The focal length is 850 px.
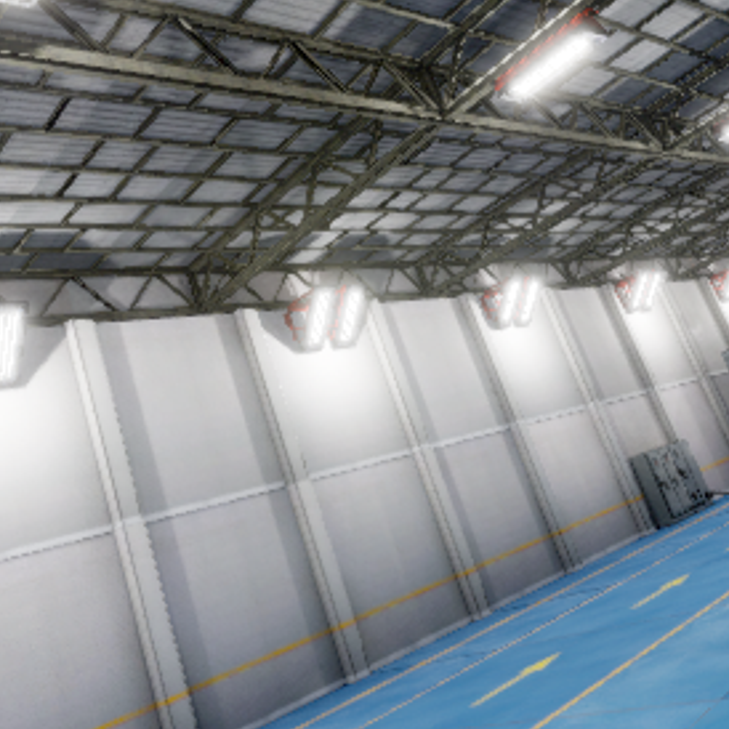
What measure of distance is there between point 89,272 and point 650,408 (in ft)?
64.9

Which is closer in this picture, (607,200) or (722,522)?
(722,522)

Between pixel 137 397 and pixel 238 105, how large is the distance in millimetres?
6491

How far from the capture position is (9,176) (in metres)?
12.7

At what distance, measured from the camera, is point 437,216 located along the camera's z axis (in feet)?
69.0

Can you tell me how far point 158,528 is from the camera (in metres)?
16.0

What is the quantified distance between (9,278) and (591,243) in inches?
759

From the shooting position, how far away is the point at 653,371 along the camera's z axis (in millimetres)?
30331

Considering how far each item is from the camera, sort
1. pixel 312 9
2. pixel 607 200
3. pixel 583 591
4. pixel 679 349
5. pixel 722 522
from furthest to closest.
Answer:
pixel 679 349
pixel 607 200
pixel 722 522
pixel 583 591
pixel 312 9

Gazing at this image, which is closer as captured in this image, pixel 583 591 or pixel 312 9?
pixel 312 9

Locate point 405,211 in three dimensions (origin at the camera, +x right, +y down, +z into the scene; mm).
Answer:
(943, -3670, 19687)

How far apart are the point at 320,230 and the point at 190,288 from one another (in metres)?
3.19

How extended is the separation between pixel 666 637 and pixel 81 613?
9.17 metres

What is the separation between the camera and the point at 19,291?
15.9 meters

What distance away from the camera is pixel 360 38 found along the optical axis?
12248mm

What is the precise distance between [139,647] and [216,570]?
6.70 feet

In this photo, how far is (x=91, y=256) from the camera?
1645 cm

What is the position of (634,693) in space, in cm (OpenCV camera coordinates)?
(287, 344, 960)

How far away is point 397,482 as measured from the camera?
802 inches

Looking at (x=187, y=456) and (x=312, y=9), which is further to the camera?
(x=187, y=456)

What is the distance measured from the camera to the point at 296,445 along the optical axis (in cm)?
1851

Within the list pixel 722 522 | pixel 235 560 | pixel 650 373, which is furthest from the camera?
pixel 650 373

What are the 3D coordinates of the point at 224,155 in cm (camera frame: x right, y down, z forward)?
(-240, -363, 1422)
